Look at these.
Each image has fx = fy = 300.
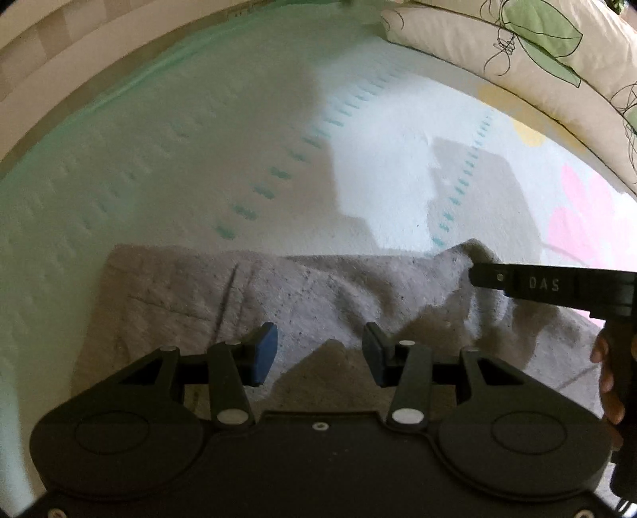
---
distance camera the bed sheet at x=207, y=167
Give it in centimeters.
That's 26.5 cm.
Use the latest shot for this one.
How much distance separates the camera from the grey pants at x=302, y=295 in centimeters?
17.6 cm.
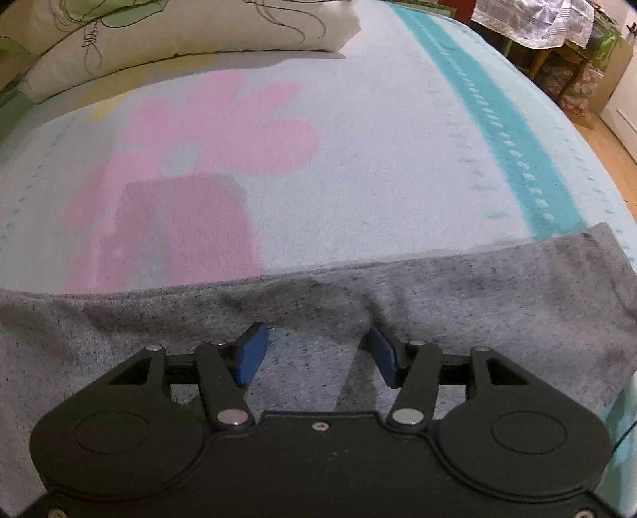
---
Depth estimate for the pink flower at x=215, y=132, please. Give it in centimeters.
Close to 27.2 cm.
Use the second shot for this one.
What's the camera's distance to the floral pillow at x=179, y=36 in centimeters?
Its depth is about 32.0 cm.
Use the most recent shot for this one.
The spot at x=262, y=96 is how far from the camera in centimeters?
I'd estimate 30.8 cm.
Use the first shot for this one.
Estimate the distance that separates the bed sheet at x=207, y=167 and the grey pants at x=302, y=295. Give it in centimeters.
I'd say 17.6 cm.
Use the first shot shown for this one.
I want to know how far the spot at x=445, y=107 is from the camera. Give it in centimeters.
About 34.4 cm.
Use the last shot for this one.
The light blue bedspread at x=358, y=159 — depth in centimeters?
About 26.0 cm from the camera.
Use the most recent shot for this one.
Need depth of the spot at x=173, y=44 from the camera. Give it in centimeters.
33.3 cm, roughly.
